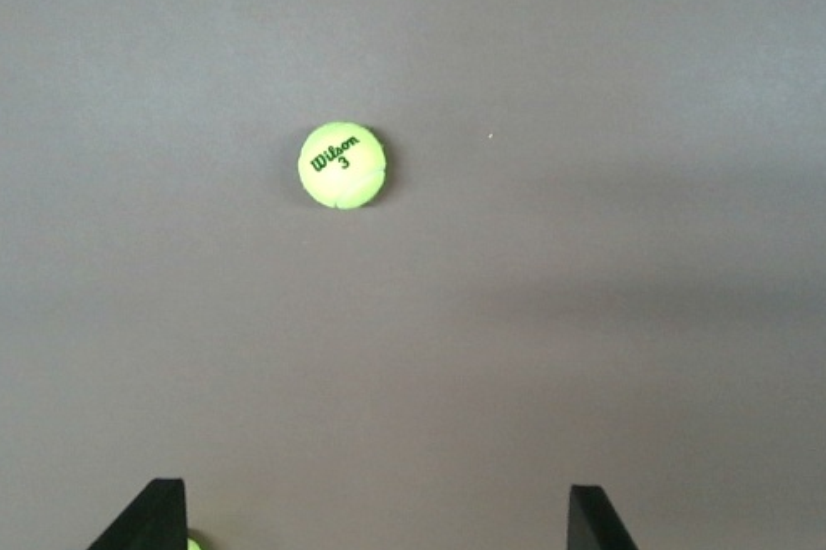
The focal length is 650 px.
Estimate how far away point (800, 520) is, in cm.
60.6
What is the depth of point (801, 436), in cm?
58.9
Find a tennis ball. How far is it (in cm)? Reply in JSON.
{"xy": [340, 160], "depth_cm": 49.5}
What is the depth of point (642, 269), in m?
0.561
